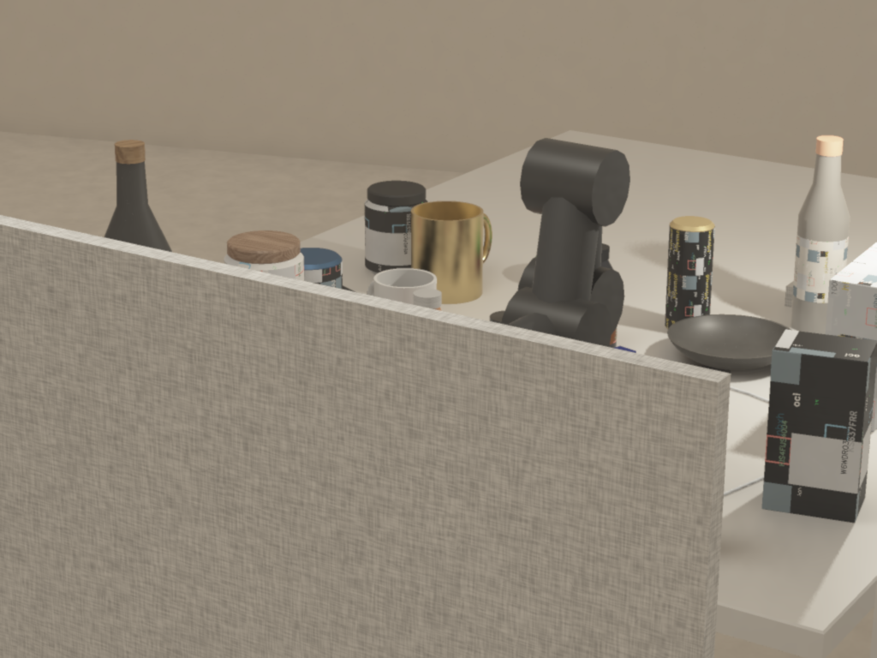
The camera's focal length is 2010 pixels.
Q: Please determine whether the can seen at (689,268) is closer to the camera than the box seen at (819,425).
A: no
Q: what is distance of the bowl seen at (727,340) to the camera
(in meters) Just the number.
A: 2.34
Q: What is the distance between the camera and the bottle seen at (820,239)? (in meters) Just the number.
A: 2.34
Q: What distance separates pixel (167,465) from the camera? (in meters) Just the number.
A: 1.67
